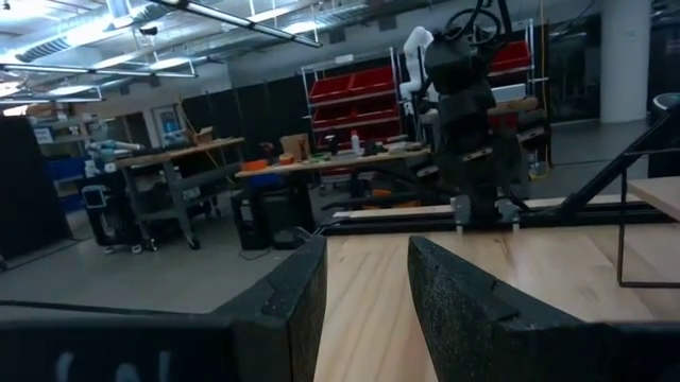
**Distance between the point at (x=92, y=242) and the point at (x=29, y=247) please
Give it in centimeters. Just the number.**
64.2

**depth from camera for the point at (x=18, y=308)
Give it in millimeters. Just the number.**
2900

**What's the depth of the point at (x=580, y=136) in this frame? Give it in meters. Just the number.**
4.770

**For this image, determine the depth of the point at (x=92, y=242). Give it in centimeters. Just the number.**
461.4

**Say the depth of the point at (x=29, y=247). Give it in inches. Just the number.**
162.5

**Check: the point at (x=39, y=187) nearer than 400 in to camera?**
Yep

